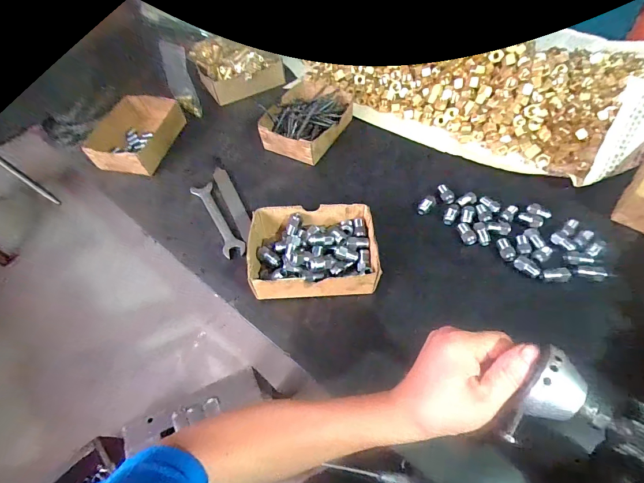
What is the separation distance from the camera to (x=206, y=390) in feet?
2.091

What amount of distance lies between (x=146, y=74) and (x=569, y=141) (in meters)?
0.811

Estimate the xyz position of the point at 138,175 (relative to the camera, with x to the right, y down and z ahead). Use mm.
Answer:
(-342, -123, 636)

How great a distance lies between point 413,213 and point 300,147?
23.0cm

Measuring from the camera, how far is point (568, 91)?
2.045 ft

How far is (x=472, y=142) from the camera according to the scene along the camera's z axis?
0.626 meters

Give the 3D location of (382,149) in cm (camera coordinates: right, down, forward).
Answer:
(11.6, -17.5, 64.6)

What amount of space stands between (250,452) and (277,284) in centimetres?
20.0

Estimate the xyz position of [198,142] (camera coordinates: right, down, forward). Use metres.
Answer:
(-0.253, -0.203, 0.701)

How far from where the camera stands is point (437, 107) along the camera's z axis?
66.3 centimetres

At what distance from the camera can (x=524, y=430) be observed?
0.361 m

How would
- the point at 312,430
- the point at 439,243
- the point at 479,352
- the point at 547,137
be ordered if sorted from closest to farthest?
the point at 479,352
the point at 312,430
the point at 439,243
the point at 547,137

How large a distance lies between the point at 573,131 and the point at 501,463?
1.799 ft

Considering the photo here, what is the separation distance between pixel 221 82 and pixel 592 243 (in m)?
0.752

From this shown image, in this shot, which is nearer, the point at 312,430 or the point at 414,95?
the point at 312,430

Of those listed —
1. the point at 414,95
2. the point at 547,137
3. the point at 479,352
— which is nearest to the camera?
the point at 479,352

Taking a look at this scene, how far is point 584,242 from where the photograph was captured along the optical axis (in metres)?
0.484

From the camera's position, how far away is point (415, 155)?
63.4 centimetres

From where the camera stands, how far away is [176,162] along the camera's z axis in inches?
26.28

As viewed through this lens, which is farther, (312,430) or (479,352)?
(312,430)

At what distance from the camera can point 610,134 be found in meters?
0.515

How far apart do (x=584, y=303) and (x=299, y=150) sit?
0.483 m
